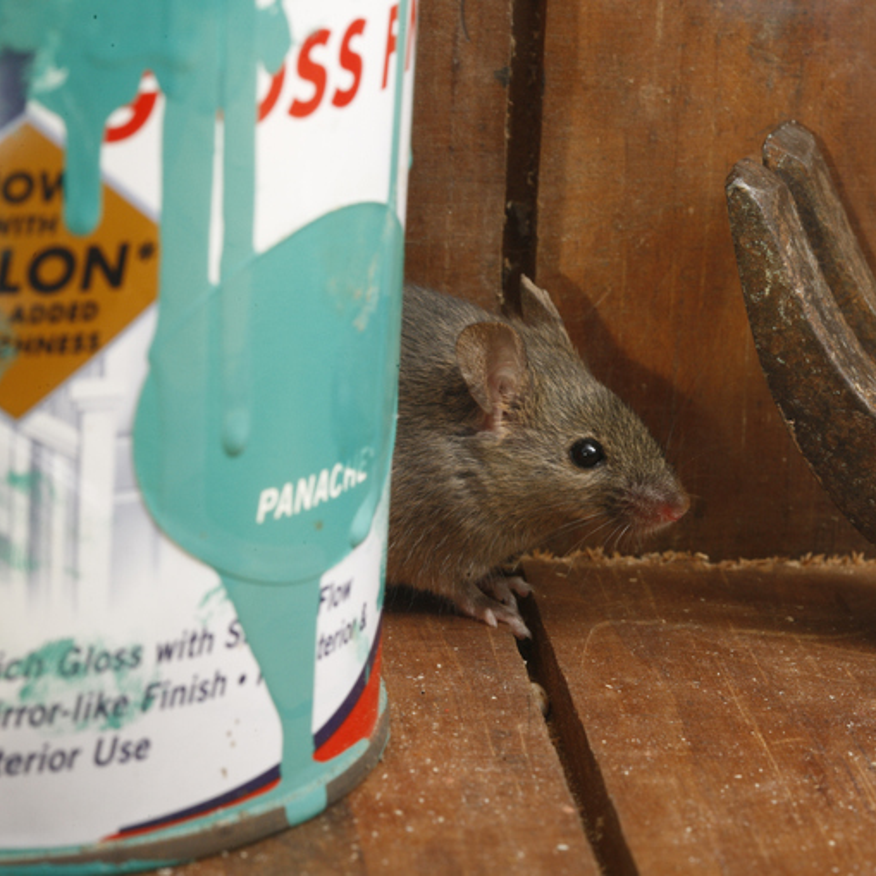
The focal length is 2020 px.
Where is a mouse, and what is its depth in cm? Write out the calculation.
Position in the image: (510, 450)
Endpoints: (475, 305), (527, 635)
Span in pixels = sqrt((527 - 475)^2 + (635 - 305)^2) = 334 px
Actual span: about 4.1 cm
Distance = focal length * actual span / span in pixels = 2020 * 4.1 / 334 = 24.8 cm
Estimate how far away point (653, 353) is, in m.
0.254
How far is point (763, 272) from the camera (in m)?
0.219
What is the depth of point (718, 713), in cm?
21.3
